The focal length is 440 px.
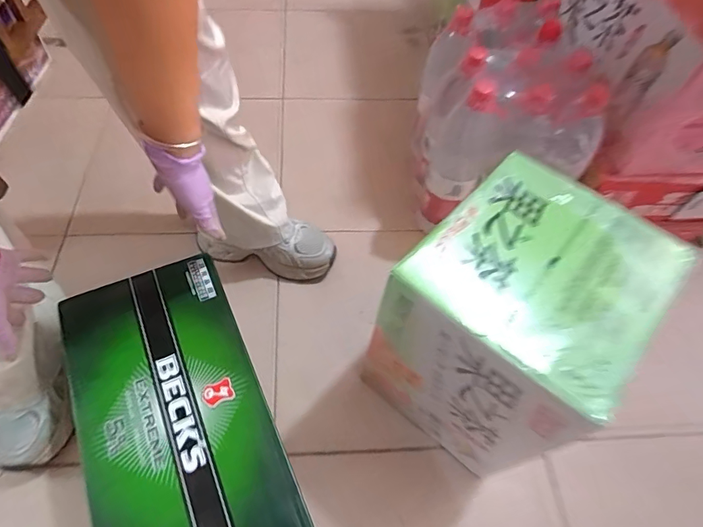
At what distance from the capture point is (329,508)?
62.2 cm

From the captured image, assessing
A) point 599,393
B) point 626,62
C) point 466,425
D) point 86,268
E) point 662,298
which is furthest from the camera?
point 86,268

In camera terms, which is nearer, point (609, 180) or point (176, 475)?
point (176, 475)

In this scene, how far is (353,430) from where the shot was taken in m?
0.74

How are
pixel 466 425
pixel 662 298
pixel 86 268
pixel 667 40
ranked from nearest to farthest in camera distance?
pixel 662 298
pixel 466 425
pixel 667 40
pixel 86 268

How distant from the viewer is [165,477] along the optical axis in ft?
1.51

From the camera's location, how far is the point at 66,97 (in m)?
1.00

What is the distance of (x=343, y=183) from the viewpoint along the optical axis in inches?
39.75

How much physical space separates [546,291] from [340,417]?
444 millimetres

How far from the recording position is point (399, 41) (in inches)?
53.66

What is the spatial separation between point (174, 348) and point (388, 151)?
0.65m

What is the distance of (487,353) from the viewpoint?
0.41 metres

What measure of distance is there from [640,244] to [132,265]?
78.7 centimetres

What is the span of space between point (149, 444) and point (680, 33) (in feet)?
2.86

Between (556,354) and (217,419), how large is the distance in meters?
0.37

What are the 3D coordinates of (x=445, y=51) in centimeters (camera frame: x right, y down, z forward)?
(17.6, -40.0, 83.7)

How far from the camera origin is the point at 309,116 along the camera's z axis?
1.06 m

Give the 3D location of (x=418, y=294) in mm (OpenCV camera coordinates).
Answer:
(65, 30, 429)

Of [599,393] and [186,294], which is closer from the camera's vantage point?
[599,393]

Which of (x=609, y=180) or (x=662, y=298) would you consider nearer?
(x=662, y=298)

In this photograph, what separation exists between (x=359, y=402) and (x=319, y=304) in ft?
0.62

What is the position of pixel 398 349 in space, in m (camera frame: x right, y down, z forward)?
(0.058, 0.106, 0.543)

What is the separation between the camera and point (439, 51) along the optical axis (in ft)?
2.85
